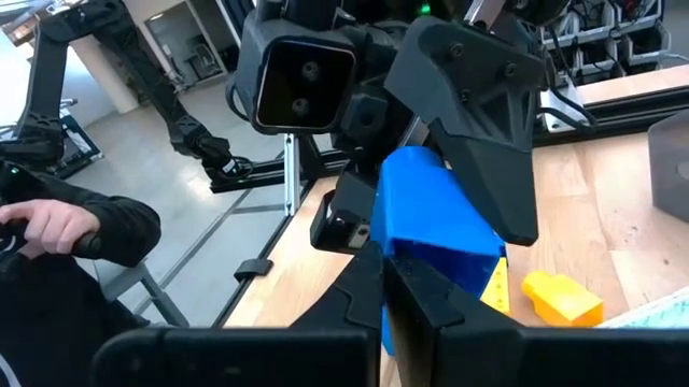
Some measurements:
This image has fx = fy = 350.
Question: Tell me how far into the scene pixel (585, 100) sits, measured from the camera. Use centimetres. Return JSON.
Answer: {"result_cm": 54.1}

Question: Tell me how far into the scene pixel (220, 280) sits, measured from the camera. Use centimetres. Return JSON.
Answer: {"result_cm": 191.0}

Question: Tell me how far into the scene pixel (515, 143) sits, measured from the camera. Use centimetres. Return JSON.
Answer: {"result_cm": 12.1}

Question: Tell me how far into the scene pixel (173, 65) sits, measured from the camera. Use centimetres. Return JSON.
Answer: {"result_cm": 491.9}

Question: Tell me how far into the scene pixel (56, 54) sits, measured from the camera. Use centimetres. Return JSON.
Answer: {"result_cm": 59.9}

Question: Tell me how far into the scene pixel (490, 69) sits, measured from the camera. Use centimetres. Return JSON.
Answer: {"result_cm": 13.1}

